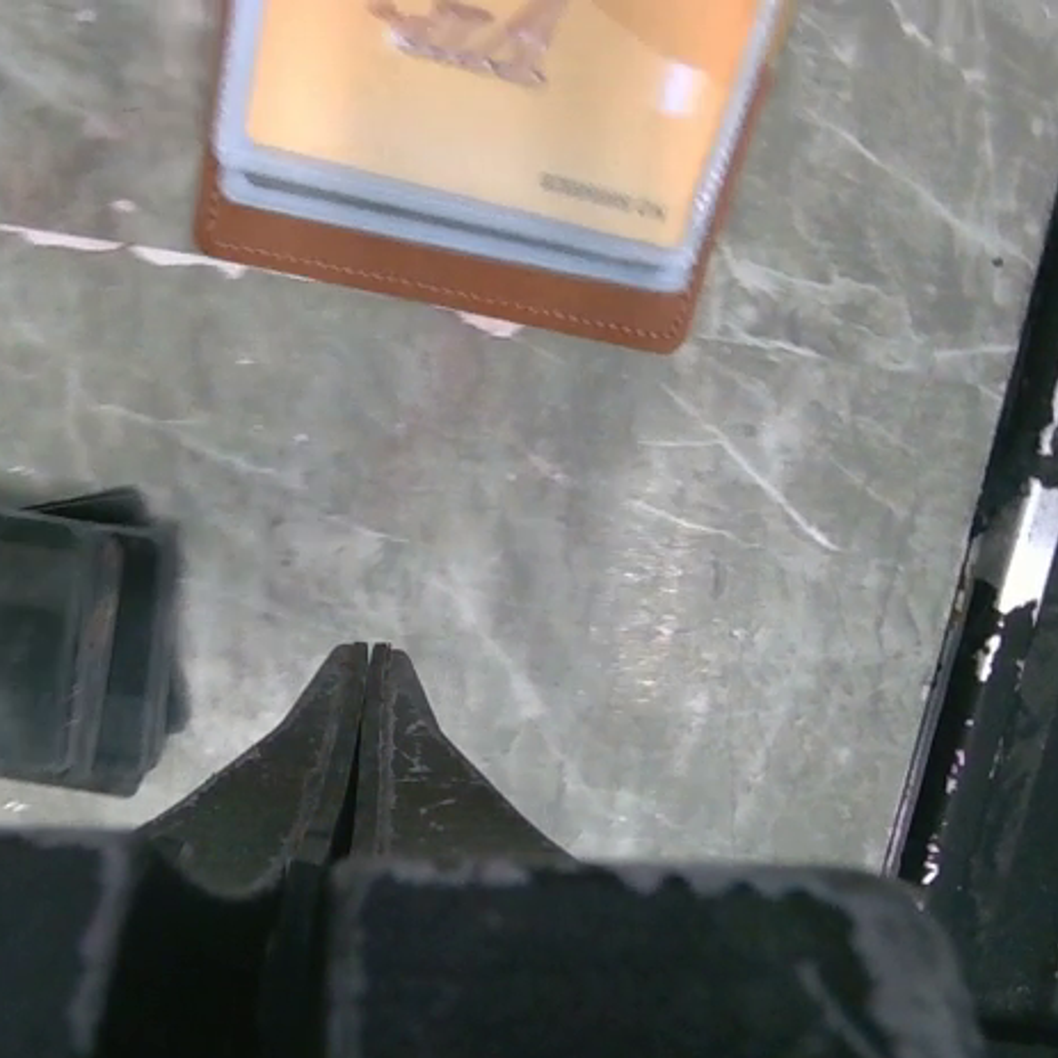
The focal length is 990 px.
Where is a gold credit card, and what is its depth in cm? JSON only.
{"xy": [542, 108], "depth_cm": 18.7}
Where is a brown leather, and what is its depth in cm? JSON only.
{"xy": [597, 309], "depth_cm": 20.8}
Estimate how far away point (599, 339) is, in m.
0.210
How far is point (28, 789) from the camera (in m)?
0.222
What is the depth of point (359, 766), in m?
0.097
